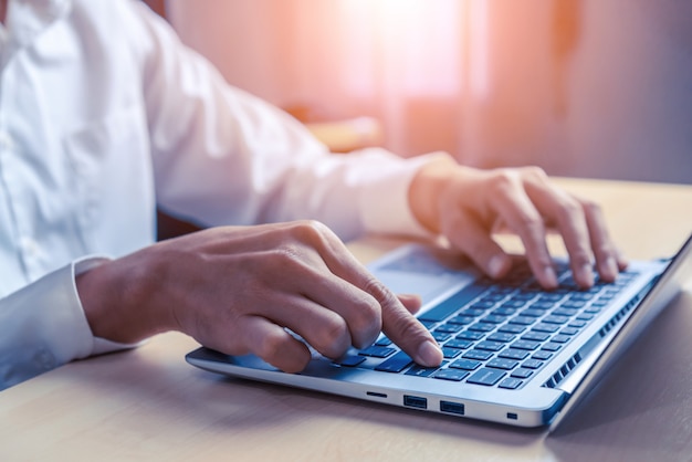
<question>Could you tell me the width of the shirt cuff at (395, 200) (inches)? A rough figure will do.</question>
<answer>about 3 inches</answer>
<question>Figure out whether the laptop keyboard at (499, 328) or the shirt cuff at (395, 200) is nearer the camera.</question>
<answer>the laptop keyboard</answer>
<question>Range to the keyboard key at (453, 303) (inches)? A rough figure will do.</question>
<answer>about 31 inches</answer>
